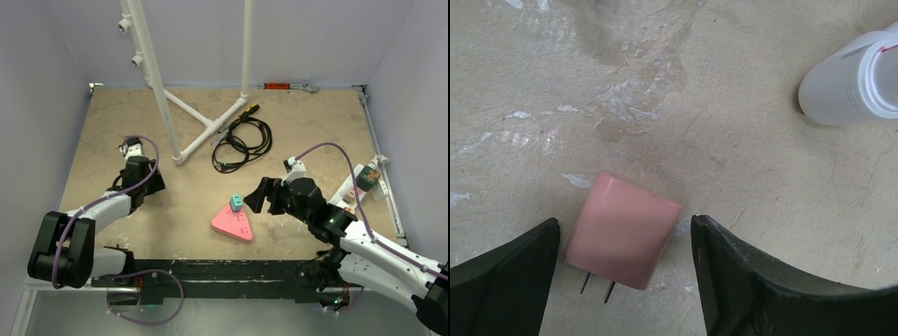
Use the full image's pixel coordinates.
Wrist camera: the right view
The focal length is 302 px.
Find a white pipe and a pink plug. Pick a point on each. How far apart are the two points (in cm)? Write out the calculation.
White pipe: at (869, 78), depth: about 11.9 cm
Pink plug: at (624, 240), depth: about 13.1 cm
Difference across the image: about 11.9 cm
Depth difference = 13.1 - 11.9 = 1.2 cm
Straight-line distance = sqrt(difference across the image^2 + depth difference^2) = sqrt(11.9^2 + 1.2^2) = 12.0 cm
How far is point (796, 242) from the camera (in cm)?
17.5
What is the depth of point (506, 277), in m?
0.091
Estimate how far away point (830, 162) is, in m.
0.175
